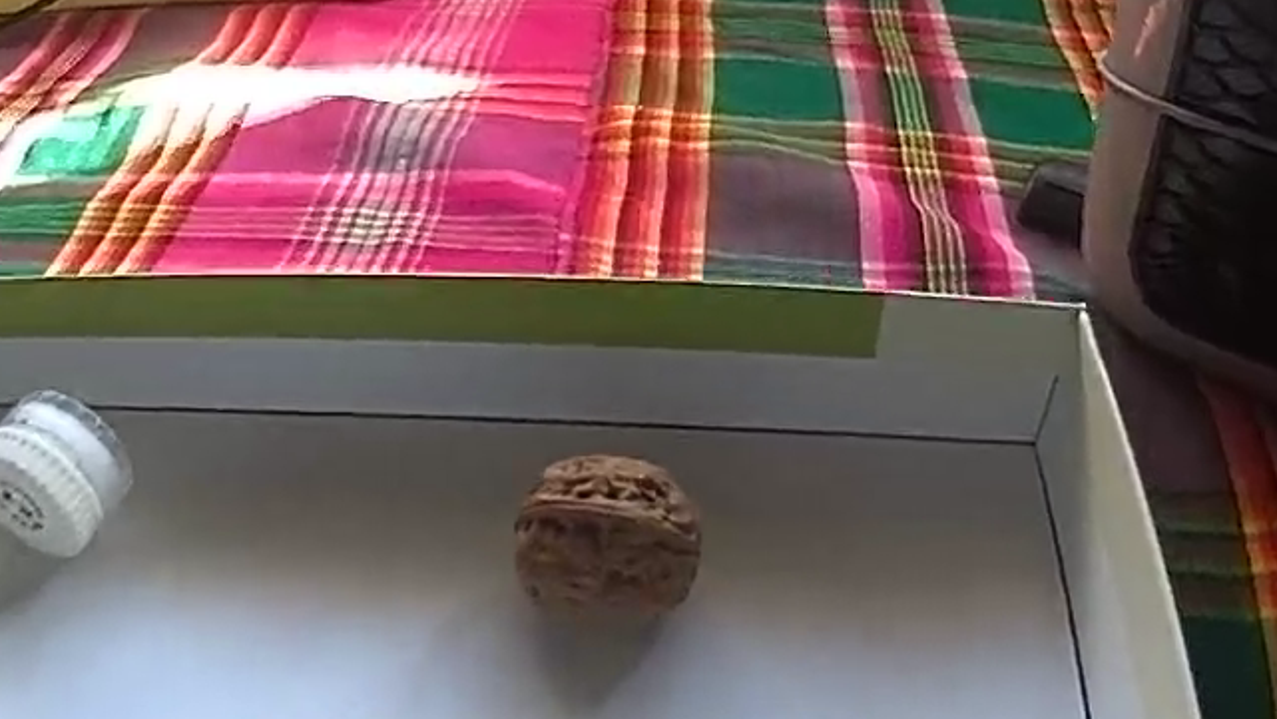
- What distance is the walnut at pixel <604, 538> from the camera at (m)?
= 0.191
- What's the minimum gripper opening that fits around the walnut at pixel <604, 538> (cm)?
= 2.9
